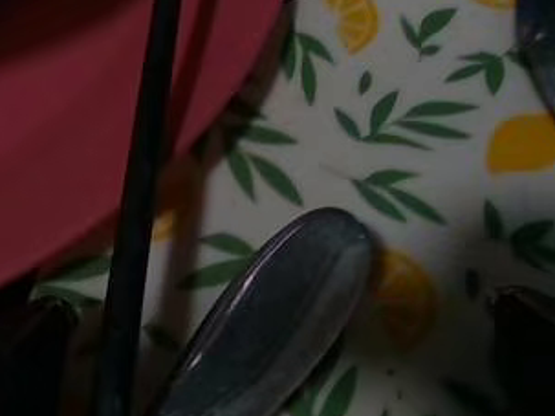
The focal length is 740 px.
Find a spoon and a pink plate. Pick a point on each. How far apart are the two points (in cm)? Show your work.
Spoon: at (281, 316), depth ≈ 11.6 cm
Pink plate: at (0, 169), depth ≈ 14.2 cm
Gap across the image ≈ 5.7 cm
Depth gap = 14.2 − 11.6 = 2.6 cm
Straight-line distance = √(gap across the image² + depth gap²) = √(5.7² + 2.6²) = 6.3 cm
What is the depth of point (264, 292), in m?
0.12
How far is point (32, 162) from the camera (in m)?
0.14
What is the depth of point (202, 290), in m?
0.13
